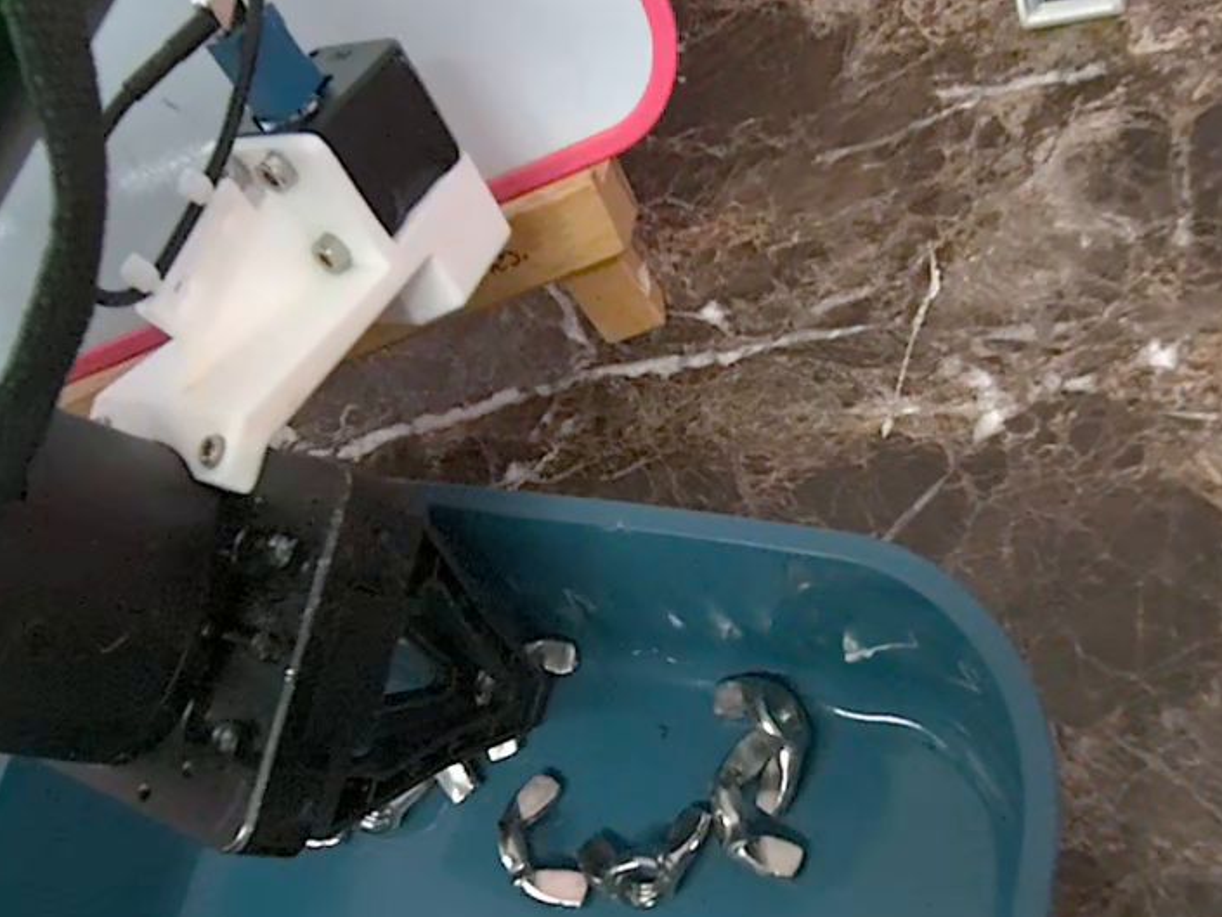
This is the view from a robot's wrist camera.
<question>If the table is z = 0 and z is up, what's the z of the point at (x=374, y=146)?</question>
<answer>Its height is 11.5 centimeters.</answer>
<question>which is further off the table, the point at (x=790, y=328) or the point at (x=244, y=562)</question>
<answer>The point at (x=244, y=562) is higher.</answer>
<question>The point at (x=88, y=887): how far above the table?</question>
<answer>Its height is 3.9 centimeters.</answer>
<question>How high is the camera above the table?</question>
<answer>It's 26.0 centimeters up.</answer>
